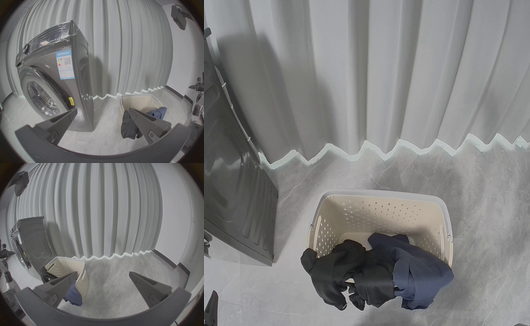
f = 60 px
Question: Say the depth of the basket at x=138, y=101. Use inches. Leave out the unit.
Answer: 20

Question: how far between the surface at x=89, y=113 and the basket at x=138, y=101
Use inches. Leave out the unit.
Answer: 20

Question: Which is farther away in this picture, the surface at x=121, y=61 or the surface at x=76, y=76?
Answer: surface at x=121, y=61

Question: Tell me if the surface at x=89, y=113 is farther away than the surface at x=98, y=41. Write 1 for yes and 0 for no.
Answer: 0

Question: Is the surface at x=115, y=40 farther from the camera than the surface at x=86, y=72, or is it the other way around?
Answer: surface at x=115, y=40

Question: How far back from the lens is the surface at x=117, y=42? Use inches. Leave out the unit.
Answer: 25

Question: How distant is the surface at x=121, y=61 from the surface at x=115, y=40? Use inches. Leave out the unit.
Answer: 12

